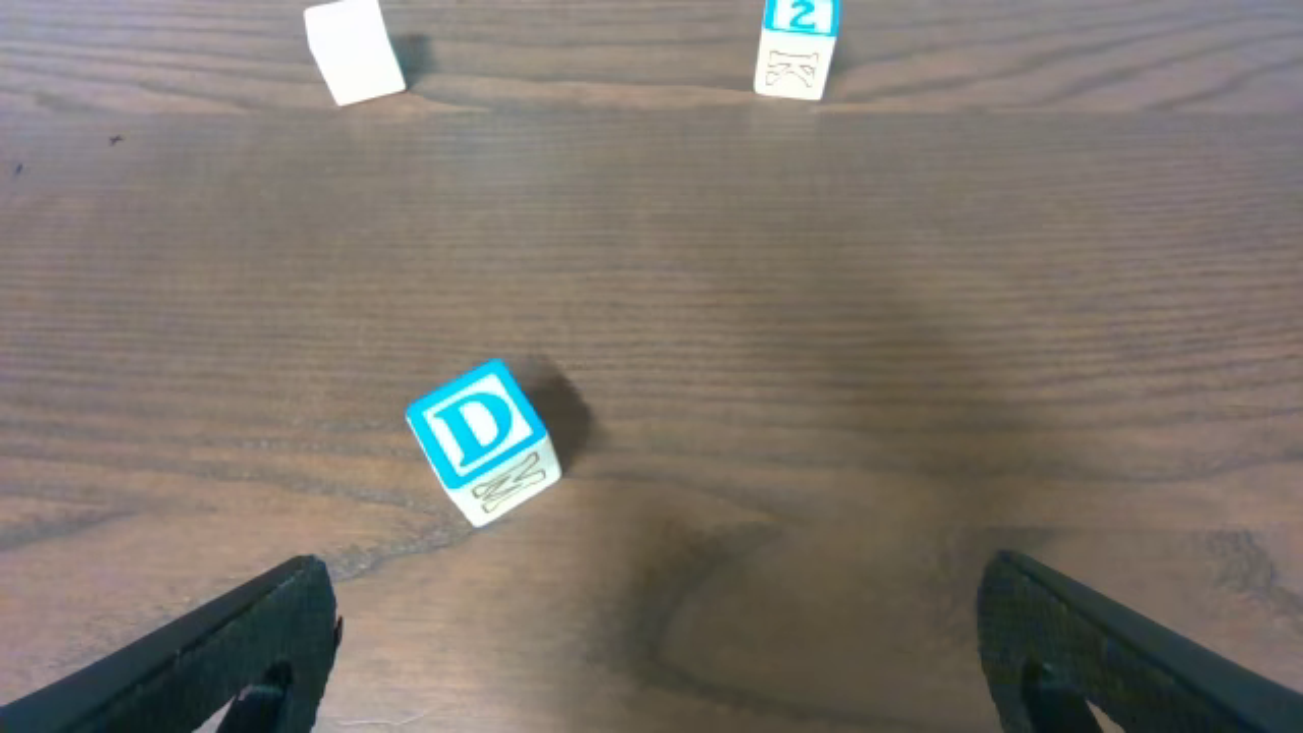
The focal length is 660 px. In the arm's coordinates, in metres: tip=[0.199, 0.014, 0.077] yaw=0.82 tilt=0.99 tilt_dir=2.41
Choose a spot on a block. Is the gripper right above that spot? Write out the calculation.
Block: pixel (477, 426)
Where the gripper would land: (655, 683)
Offset right in the picture ≈ -0.047 m
Offset up in the picture ≈ 0.059 m
Picture right, in the arm's axes = (cos(yaw), sin(yaw)) = (cos(0.82), sin(0.82)) = (0.682, 0.731)
Picture up, in the arm's axes = (-sin(yaw), cos(yaw)) = (-0.731, 0.682)
Move = offset right · picture right + offset up · picture up = -0.047 · (0.682, 0.731) + 0.059 · (-0.731, 0.682) = (-0.075, 0.006) m
New position = tip + move = (0.199, 0.014) + (-0.075, 0.006) = (0.124, 0.020) m
Distance to move = √((-0.075)² + 0.006²) = 0.075 m
Lined up (within 0.02 m)? 0.075 ≥ 0.02, so no
